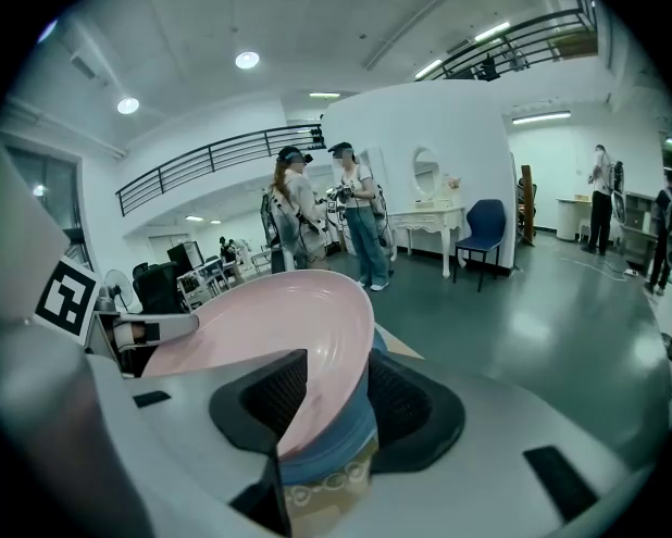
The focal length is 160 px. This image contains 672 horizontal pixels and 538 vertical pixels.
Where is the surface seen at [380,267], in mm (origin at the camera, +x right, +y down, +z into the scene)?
(484, -12, 1776)

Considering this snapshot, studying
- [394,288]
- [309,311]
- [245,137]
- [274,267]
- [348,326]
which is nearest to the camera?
[348,326]

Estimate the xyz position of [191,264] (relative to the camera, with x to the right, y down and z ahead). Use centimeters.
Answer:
(-234.5, -7.8, 219.5)

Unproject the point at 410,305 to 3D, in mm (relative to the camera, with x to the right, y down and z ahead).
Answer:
(691, 343, 1433)

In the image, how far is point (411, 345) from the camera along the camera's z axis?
1038 mm

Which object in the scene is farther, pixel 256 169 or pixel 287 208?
pixel 256 169

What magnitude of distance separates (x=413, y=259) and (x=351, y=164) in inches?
64.61

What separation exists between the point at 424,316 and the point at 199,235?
6.364 meters

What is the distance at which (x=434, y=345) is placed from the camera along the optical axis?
96.8 centimetres

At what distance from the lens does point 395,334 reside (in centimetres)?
117.7

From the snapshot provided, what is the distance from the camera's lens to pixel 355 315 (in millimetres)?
135

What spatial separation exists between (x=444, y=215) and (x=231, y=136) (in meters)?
5.061

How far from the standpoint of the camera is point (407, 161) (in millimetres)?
2037

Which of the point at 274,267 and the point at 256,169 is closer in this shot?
the point at 274,267

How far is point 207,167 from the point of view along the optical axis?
123.79 inches

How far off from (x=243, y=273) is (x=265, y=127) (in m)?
4.163

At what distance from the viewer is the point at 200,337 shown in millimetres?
160

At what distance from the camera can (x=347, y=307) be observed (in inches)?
5.68

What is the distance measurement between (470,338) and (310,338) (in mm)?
1277

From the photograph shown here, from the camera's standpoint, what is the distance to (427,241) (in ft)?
7.476

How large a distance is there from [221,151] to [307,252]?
4.428m

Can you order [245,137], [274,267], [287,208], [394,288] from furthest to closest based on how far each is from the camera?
[245,137]
[394,288]
[274,267]
[287,208]

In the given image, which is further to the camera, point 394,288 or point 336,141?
point 336,141
